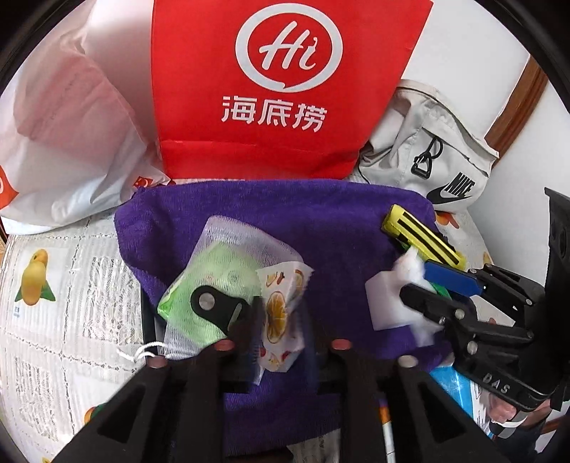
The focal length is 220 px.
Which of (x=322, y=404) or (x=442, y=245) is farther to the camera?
(x=442, y=245)

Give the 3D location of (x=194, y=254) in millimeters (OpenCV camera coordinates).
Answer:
(-58, 5, 137)

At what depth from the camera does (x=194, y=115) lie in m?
0.16

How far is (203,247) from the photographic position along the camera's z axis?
0.14 metres

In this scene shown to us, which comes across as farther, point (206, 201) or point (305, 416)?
point (206, 201)

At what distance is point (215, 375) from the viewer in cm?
6.1

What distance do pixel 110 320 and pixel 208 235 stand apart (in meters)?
0.12

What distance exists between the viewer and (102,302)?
0.14 metres

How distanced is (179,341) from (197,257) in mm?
56

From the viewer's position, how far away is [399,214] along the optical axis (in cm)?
19.1

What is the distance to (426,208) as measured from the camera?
0.25 meters

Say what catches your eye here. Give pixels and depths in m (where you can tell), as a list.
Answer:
- white sponge block (385,306): 0.171 m
- blue tissue pack (459,388)
- small fruit-print packet (281,285): 0.122 m
- red paper bag (278,89): 0.150 m
- green pack (213,270): 0.138 m
- white plastic bag (64,124)

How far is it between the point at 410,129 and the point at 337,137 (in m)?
0.11

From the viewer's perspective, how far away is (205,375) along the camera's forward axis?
0.06 metres

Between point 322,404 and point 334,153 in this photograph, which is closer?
point 322,404

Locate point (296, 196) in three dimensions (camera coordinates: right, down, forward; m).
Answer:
(0.015, -0.051, 0.213)

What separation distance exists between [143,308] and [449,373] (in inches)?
9.79

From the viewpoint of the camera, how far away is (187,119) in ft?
0.53
